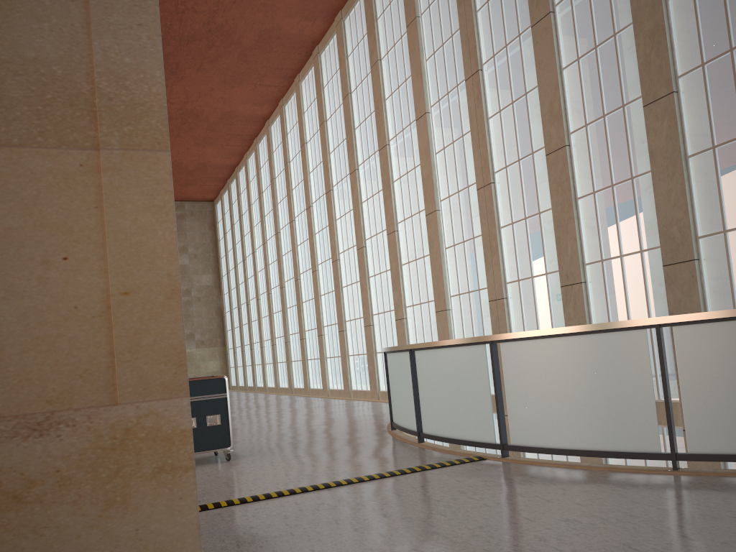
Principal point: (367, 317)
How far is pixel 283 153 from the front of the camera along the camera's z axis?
126 feet

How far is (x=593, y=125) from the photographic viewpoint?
606 inches

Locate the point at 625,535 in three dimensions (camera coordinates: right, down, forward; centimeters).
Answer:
(209, 177, 515)

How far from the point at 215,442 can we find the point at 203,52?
85.2ft

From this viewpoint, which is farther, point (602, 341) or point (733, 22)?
point (733, 22)

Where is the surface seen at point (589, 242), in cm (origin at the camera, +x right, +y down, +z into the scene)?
(548, -186, 1578)

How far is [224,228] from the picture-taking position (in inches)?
2200

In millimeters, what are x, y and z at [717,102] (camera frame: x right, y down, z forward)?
(6805, -4190, 12378)

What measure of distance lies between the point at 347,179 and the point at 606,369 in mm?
23469

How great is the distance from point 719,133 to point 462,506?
32.6 feet

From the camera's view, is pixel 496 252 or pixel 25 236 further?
pixel 496 252

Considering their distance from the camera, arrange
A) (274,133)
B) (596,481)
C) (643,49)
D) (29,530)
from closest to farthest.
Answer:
(29,530) → (596,481) → (643,49) → (274,133)

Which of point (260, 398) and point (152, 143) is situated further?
point (260, 398)

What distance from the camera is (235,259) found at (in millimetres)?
52655

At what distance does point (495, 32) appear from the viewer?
18.7m

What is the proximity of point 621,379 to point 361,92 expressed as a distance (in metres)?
22.9

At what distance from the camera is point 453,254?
21.6 metres

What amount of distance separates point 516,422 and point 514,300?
10.3 metres

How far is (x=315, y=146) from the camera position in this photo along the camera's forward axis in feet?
110

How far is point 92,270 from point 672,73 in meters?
12.6

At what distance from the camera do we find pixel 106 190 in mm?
5138

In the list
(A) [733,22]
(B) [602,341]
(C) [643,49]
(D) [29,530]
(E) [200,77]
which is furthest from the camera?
(E) [200,77]

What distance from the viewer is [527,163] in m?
17.7
